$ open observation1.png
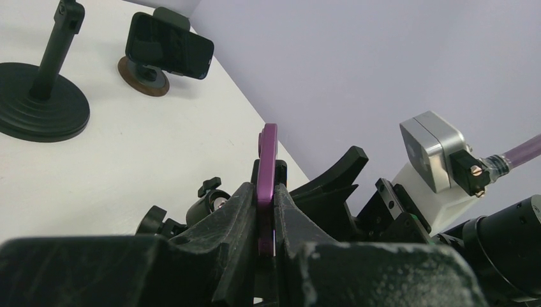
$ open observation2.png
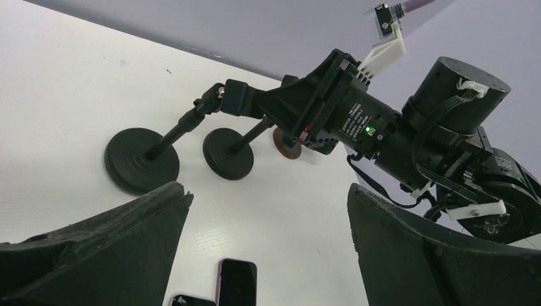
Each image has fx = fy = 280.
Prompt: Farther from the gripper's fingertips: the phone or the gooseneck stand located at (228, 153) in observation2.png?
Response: The gooseneck stand

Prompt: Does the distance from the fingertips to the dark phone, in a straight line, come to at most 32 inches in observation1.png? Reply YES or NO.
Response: YES

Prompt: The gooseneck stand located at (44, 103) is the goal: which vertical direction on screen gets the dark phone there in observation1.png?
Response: Down

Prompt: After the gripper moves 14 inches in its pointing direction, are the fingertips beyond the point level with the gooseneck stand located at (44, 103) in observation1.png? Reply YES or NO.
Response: YES

